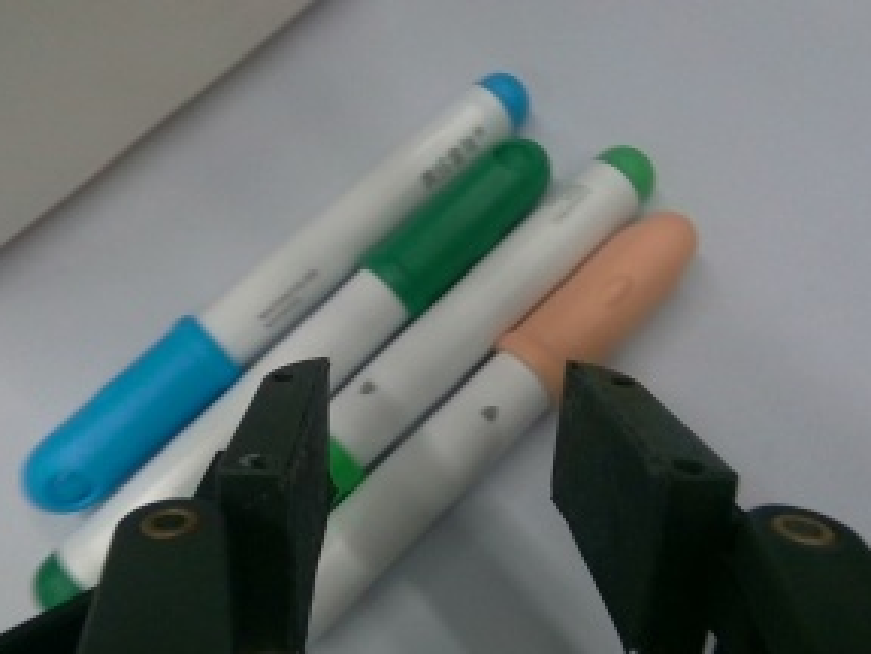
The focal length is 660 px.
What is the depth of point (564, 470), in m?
0.097
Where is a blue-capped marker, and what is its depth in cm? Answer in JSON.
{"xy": [143, 407], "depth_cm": 12.9}
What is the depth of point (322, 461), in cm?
9.2
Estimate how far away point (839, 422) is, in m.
0.133
